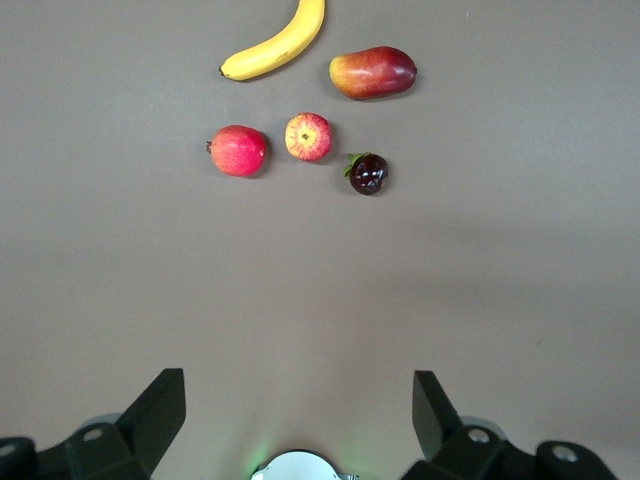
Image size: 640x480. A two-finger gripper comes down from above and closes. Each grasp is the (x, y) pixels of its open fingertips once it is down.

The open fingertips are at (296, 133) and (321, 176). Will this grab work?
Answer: No

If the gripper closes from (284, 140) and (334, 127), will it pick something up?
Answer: Yes

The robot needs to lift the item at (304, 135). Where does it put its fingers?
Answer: [[296, 164], [326, 111]]

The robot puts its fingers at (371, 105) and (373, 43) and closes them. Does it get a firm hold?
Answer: Yes

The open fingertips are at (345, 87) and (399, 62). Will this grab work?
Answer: No

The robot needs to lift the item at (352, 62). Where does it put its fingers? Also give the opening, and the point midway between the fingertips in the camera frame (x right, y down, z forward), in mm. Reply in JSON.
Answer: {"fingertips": [[368, 44], [376, 104]], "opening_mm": 84, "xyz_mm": [72, -245, 558]}

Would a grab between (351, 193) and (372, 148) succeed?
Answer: Yes

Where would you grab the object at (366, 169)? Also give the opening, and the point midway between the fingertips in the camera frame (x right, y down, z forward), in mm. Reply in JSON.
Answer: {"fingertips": [[350, 194], [382, 149]], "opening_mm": 81, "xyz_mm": [66, -110, 592]}

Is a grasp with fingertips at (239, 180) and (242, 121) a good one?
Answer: Yes

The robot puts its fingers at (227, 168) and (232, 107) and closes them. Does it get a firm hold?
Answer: No

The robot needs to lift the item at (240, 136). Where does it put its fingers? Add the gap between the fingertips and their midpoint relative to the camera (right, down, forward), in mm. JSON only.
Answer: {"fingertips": [[238, 181], [241, 120]], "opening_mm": 90, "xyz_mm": [-125, -140, 583]}

